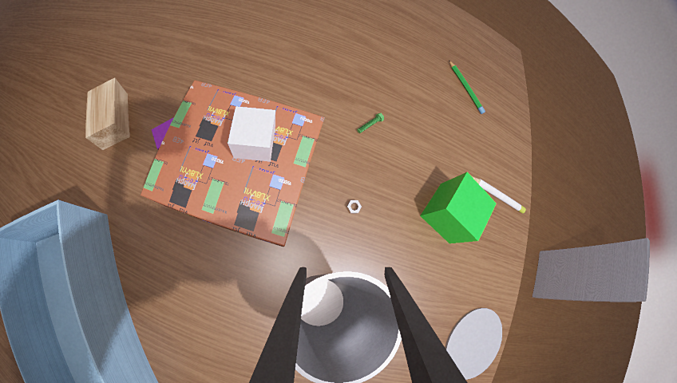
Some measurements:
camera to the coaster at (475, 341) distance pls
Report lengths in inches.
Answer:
10.6 in from the camera.
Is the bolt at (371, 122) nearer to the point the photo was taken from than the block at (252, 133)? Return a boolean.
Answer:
False
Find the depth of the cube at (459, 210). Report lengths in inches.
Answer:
9.6 in.
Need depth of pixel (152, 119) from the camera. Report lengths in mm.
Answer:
About 244 mm from the camera.
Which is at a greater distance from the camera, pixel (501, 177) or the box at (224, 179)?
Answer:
I think pixel (501, 177).
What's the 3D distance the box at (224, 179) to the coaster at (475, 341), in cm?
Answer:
About 33.9 cm, straight-line.
